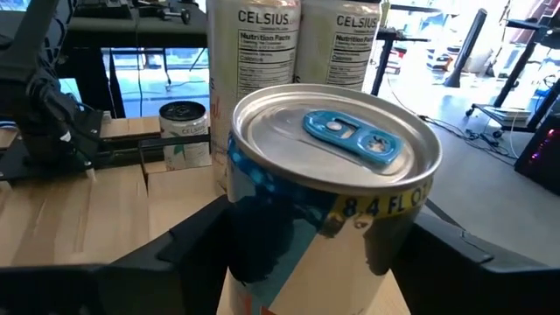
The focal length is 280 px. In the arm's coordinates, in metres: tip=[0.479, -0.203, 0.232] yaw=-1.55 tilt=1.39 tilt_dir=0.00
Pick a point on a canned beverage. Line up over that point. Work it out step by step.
Canned beverage: pixel (332, 139)
Going straight down, the gripper lands at: (313, 205)
Error right in the image ≈ -0.002 m
Error up in the image ≈ -0.016 m, ignoring height (the point only appears above the landing spot because of the viewpoint)
Image right, in the arm's axes = (cos(yaw), sin(yaw)) = (cos(-1.55), sin(-1.55)) = (0.021, -1.000)
Image up, in the arm's axes = (-sin(yaw), cos(yaw)) = (1.000, 0.021)
Move = error right × image right + error up × image up = -0.002 × (0.021, -1.000) + (-0.016) × (1.000, 0.021) = (-0.016, 0.002) m
Goal = tip + move = (0.479, -0.203) + (-0.016, 0.002) = (0.463, -0.201) m
Length of the move = √((-0.016)² + 0.002²) = 0.016 m
Lined up to begin with (within 0.02 m)? 0.016 < 0.02, so yes
